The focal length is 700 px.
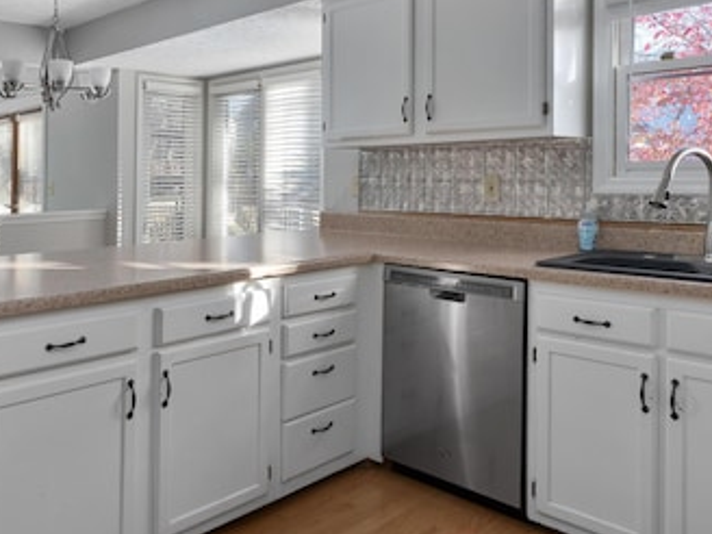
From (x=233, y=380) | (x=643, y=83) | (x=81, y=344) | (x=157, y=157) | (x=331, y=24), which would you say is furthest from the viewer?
(x=157, y=157)

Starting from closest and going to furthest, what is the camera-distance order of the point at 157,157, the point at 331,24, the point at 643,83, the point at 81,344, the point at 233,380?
the point at 81,344, the point at 233,380, the point at 643,83, the point at 331,24, the point at 157,157

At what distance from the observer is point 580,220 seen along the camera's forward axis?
113 inches

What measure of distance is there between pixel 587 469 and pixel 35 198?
603 cm

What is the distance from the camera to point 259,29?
4.01 meters

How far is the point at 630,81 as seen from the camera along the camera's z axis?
2831 millimetres

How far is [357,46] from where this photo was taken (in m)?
3.23

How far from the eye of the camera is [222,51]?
4.60m

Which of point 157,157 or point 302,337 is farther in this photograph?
point 157,157

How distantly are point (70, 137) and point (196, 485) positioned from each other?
4588 mm

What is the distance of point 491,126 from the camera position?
9.18 ft

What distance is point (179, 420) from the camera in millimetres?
2182

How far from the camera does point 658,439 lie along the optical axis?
2.19m

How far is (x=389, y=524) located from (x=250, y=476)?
510 millimetres

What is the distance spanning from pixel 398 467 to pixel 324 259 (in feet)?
3.08

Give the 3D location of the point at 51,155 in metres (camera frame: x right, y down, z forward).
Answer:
(-2.85, -1.04, 6.19)

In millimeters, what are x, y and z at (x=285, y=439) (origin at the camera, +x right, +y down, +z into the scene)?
(-268, 626, 2617)

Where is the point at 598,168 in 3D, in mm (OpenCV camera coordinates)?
(978, -412, 2905)

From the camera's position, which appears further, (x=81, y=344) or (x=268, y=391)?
(x=268, y=391)

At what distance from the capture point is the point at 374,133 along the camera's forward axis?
3213 mm

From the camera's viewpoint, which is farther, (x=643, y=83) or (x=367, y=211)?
(x=367, y=211)

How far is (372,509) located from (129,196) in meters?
3.69

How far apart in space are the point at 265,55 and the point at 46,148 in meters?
2.71
